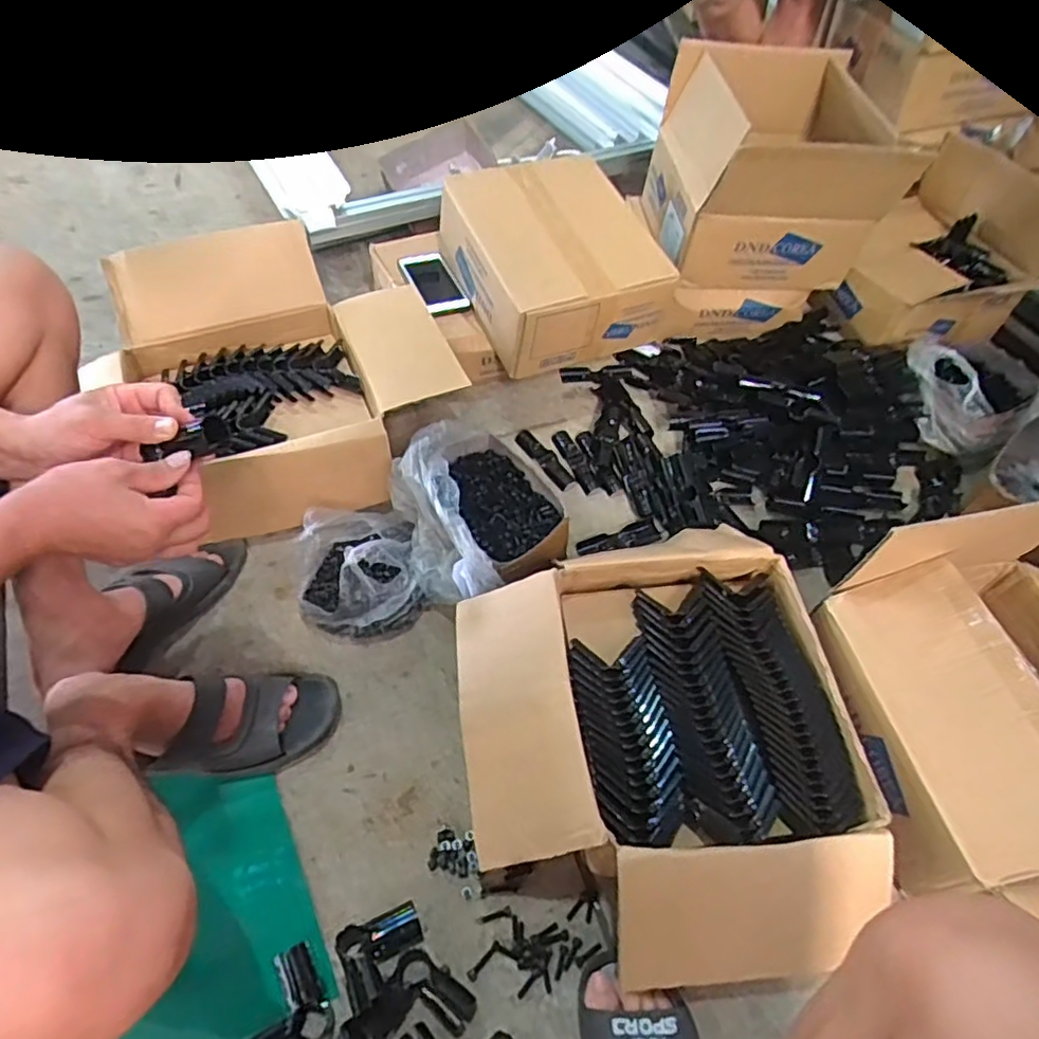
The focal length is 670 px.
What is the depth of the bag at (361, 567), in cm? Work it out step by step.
Edges: (361, 511), (361, 641)
Real span ≈ 17.1 cm
Apparent span = 641 - 511 = 130 px
Depth = focal length × real span / apparent span = 670 × 17.1 / 130 = 88.1 cm
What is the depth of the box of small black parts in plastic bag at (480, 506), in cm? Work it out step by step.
Edges: (439, 421), (499, 587)
Real span ≈ 24.8 cm
Apparent span = √((499 - 439)² + (587 - 421)²) = 177 px
Depth = focal length × real span / apparent span = 670 × 24.8 / 177 = 93.9 cm
